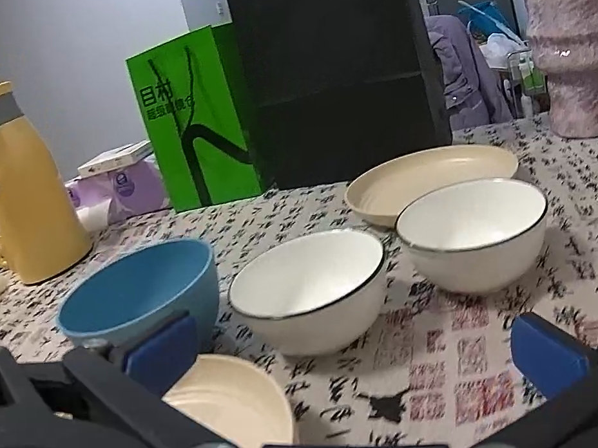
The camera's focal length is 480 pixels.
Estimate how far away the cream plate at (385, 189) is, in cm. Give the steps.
Physical size ~ 19.7 cm
Opposite edges: (353, 210), (501, 148)
Apparent size = sqrt((501 - 353)**2 + (210 - 148)**2) = 160 px
Distance = focal length * physical size / apparent size = 480 * 19.7 / 160 = 59.1 cm
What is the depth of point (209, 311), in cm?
35.7
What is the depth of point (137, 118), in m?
3.08
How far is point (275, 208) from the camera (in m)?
0.67
